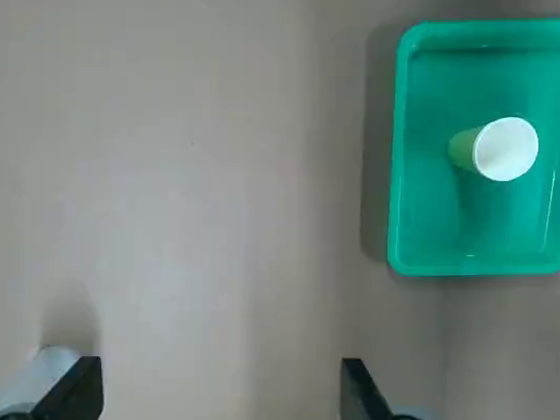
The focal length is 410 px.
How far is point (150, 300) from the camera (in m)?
0.621
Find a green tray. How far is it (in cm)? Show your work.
Location: (467, 74)
Edge pixels: (482, 21), (482, 274)
Span in pixels = 274 − 21 = 253 px
True span ≈ 33.6 cm
Depth = focal length × true span ÷ span in pixels = 410 × 33.6 ÷ 253 = 54.5 cm
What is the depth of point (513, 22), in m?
0.501
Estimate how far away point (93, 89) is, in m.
0.558
